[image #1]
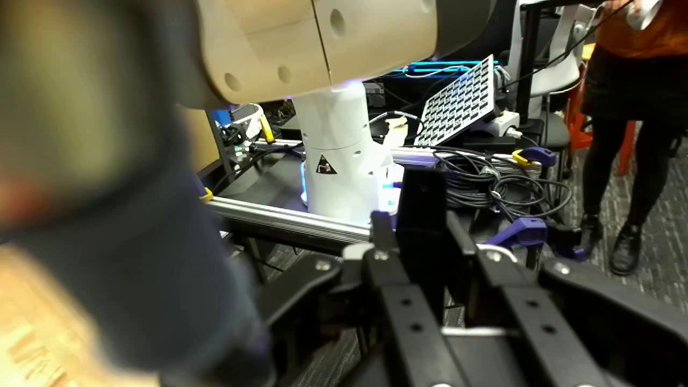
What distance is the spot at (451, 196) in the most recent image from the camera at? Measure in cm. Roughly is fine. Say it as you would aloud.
sixty-seven centimetres
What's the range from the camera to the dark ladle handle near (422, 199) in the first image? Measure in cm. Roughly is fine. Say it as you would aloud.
sixteen centimetres
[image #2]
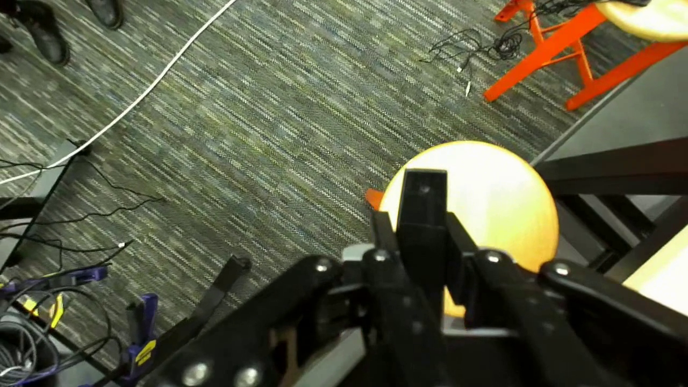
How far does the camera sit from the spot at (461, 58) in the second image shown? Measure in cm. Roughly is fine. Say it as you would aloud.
one hundred forty-seven centimetres
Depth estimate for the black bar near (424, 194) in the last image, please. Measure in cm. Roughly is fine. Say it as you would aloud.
sixteen centimetres
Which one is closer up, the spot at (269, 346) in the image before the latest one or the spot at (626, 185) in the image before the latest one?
the spot at (269, 346) in the image before the latest one
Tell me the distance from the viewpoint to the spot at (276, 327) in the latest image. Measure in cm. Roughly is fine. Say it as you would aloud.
nine centimetres
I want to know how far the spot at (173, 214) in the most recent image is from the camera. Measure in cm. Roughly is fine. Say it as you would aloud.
one hundred fifty-four centimetres
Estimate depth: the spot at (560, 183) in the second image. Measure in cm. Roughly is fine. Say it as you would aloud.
ninety-nine centimetres
